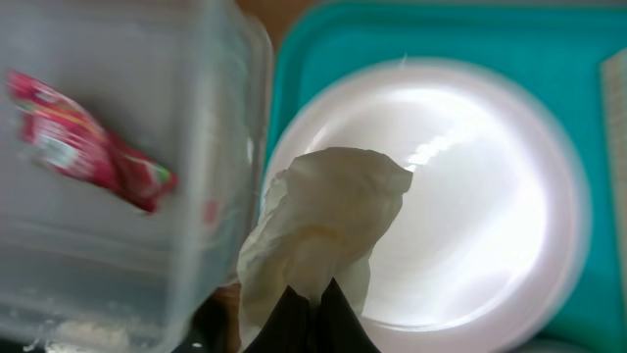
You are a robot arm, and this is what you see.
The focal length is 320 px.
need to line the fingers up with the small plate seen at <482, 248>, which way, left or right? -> That's right.
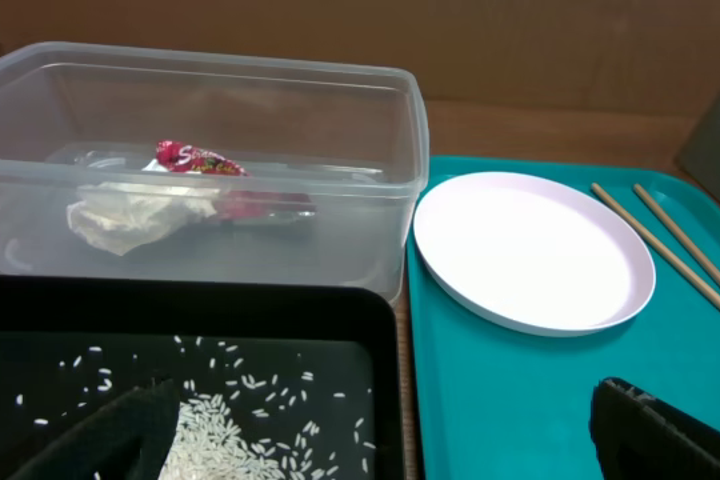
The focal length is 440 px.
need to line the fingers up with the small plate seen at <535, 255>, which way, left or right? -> That's right.
